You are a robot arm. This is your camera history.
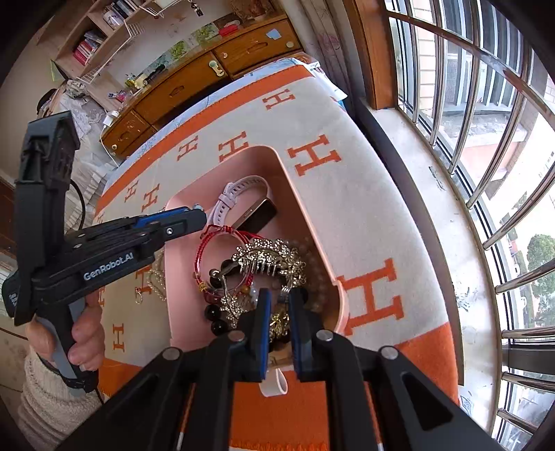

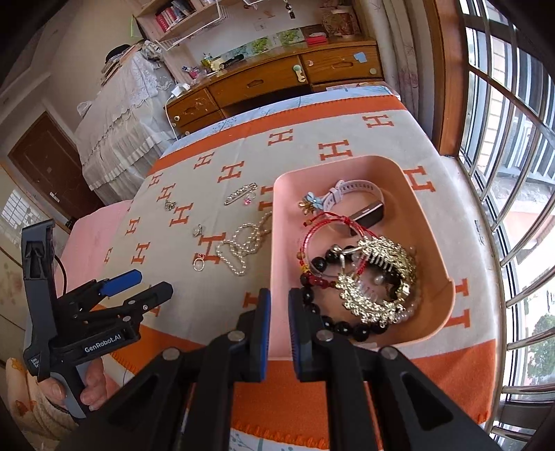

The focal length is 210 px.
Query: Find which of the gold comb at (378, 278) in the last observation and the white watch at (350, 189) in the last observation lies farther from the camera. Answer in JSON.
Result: {"estimate": "white watch"}
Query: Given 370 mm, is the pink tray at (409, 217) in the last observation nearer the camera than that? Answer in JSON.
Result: {"estimate": true}
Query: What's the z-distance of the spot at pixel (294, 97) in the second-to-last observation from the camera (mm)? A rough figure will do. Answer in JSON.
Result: {"estimate_mm": 263}
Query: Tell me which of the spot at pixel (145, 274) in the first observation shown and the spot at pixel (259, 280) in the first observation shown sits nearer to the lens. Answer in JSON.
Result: {"estimate": "spot at pixel (259, 280) in the first observation shown"}
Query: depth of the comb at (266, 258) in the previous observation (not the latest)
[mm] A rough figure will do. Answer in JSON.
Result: {"estimate_mm": 156}
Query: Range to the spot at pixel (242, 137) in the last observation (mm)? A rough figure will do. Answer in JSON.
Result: {"estimate_mm": 403}
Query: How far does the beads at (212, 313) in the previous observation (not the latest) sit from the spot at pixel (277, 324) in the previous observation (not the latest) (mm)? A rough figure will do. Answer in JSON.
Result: {"estimate_mm": 66}
